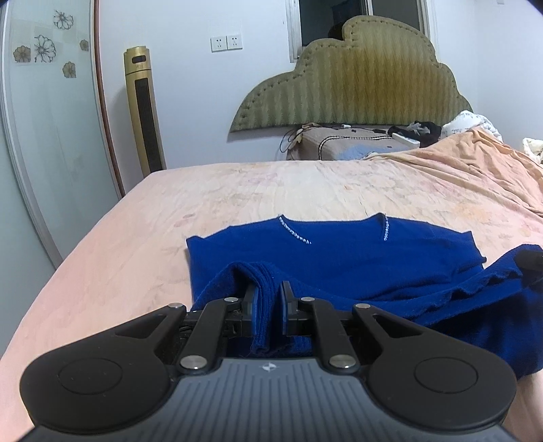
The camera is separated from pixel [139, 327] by 7.4 cm.
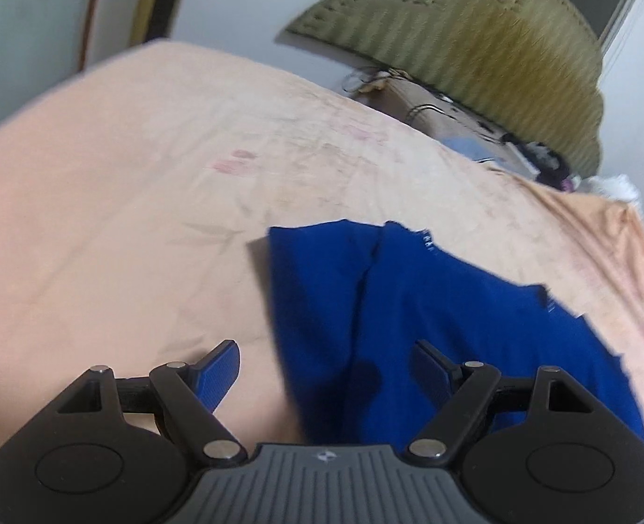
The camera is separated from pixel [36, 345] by 12.2 cm.
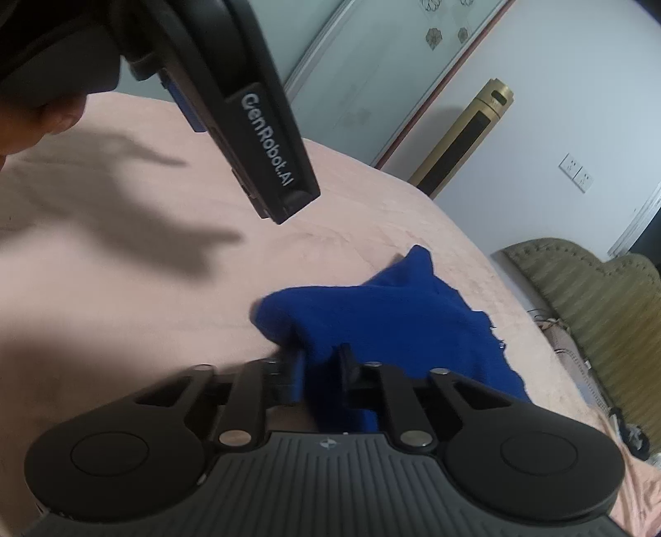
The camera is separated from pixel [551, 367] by 44.4 cm.
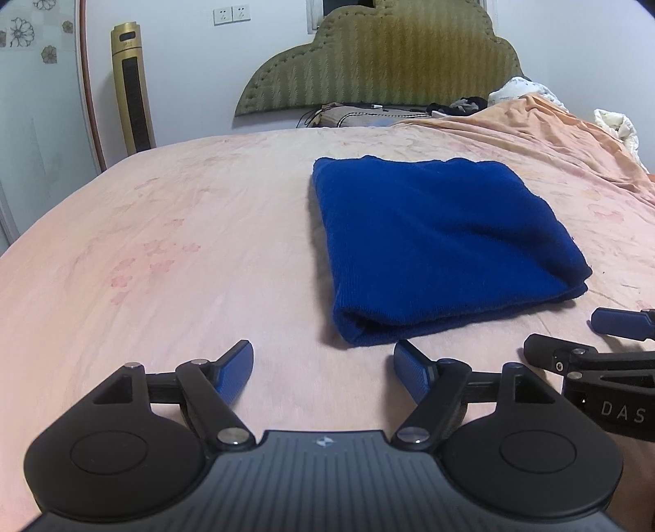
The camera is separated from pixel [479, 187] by 24.0 cm.
